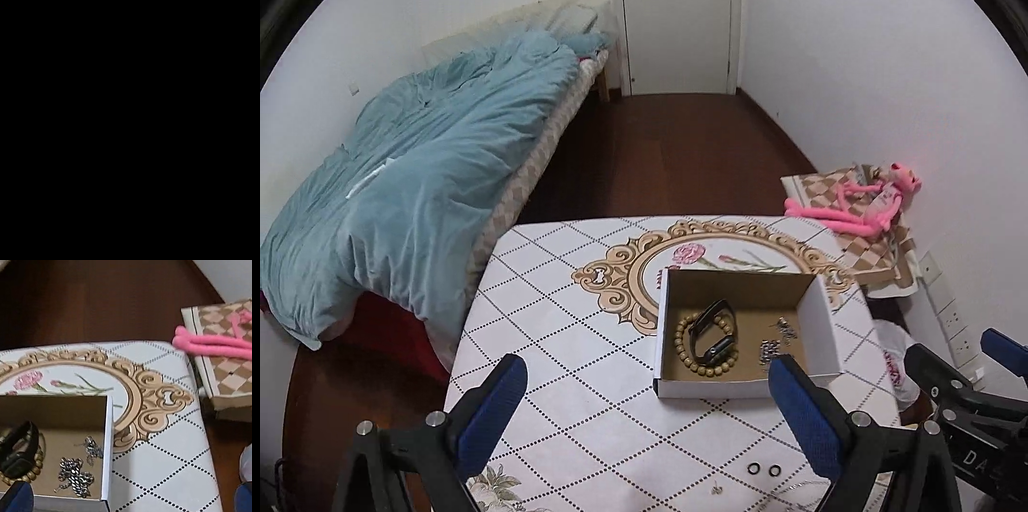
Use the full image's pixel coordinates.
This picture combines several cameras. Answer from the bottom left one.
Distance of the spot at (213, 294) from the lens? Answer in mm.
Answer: 1364mm
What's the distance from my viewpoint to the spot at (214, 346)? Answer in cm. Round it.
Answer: 77cm
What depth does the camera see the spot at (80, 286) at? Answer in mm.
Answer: 1518mm
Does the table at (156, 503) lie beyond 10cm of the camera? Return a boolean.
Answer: true
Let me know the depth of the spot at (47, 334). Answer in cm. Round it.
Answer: 120cm
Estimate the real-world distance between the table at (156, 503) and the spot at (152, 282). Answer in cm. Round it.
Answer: 152cm
